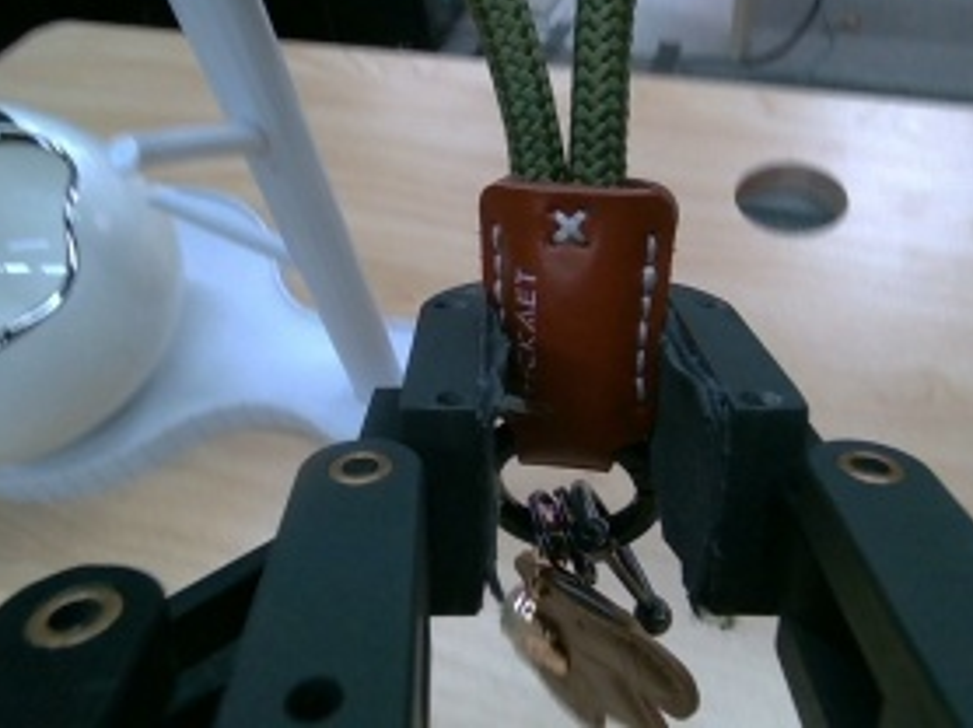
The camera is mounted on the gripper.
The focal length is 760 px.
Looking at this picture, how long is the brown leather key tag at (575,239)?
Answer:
At its longest, the brown leather key tag at (575,239) measures roughly 34 mm.
